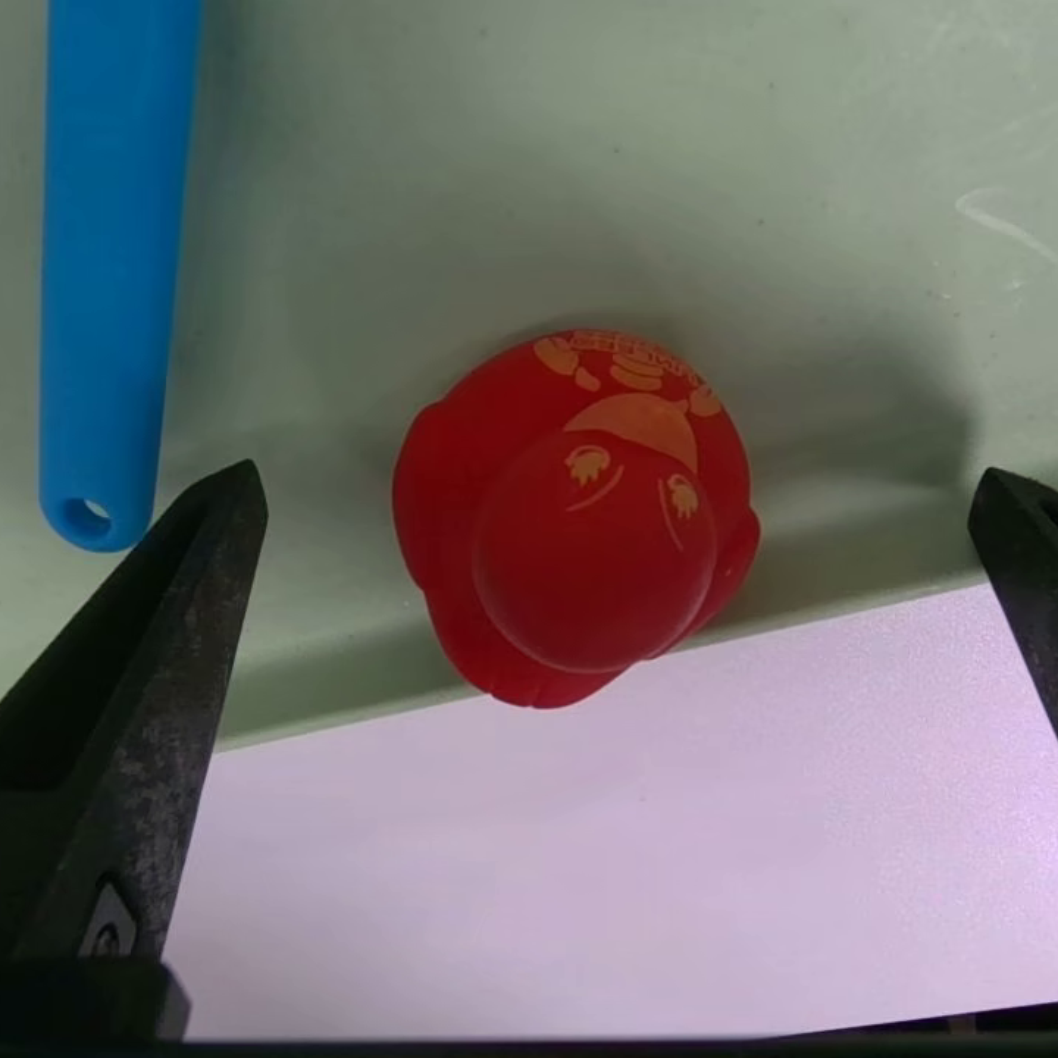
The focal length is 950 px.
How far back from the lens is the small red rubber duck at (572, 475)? 3.9 in.
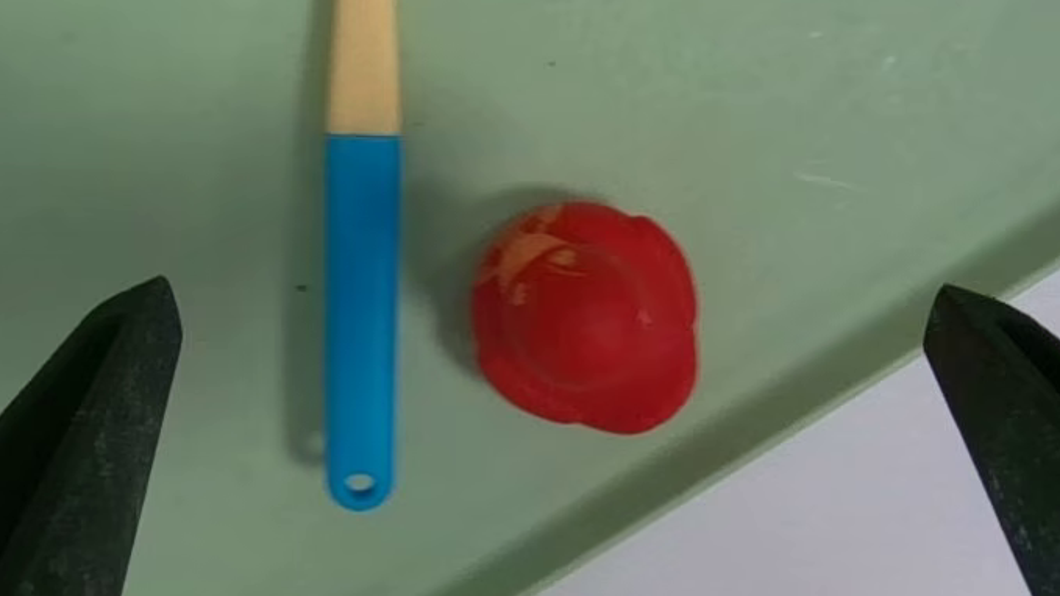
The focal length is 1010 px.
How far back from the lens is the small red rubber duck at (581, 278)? 7.0 in.
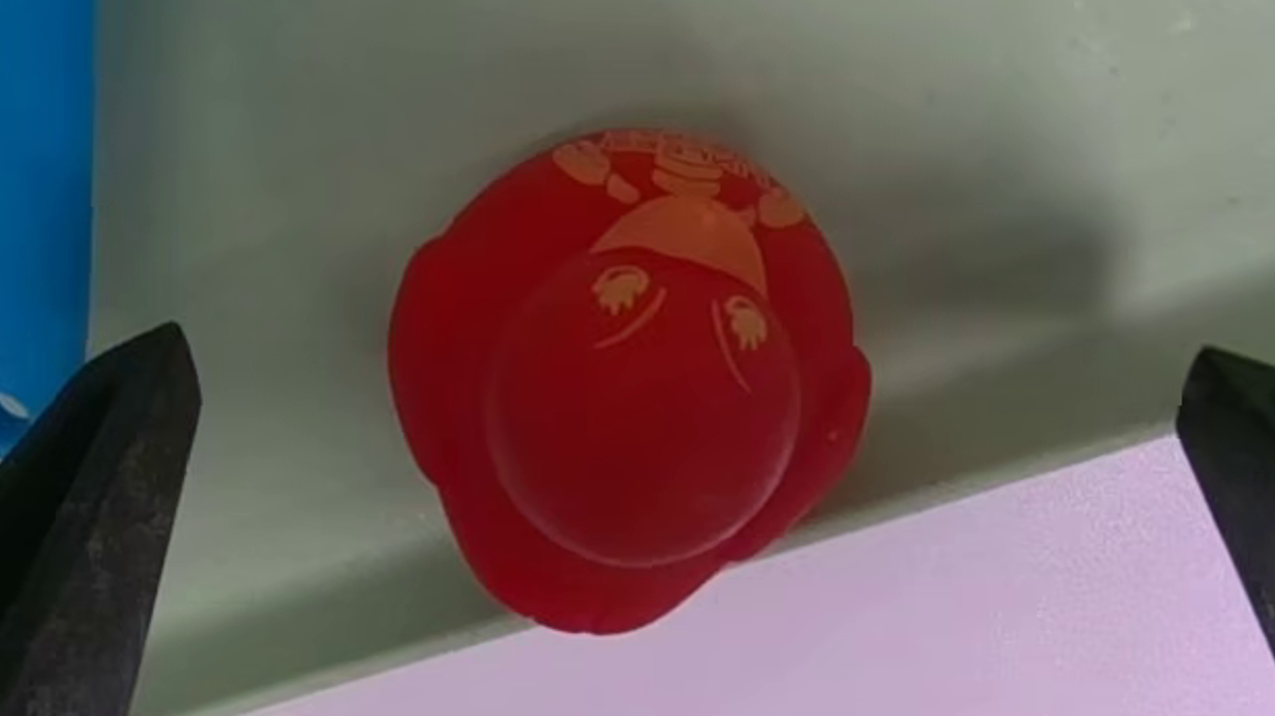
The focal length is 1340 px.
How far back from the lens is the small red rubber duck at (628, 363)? 4.2 in.
